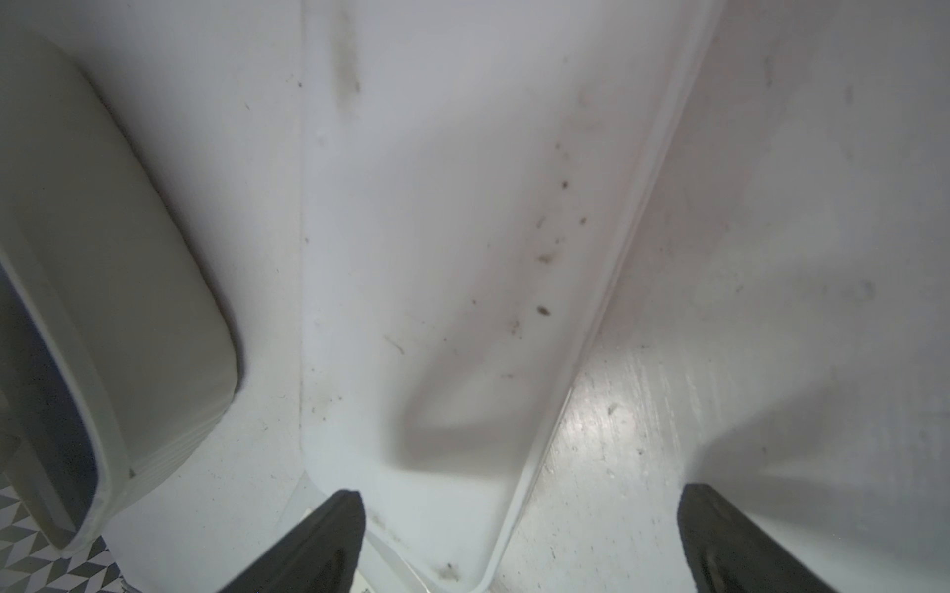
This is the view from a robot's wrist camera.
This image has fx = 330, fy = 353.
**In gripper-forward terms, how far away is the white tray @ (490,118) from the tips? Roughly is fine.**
2 centimetres

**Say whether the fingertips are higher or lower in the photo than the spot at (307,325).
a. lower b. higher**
a.

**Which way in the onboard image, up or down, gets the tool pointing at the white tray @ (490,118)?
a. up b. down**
a.

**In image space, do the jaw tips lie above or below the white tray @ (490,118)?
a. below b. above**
a.

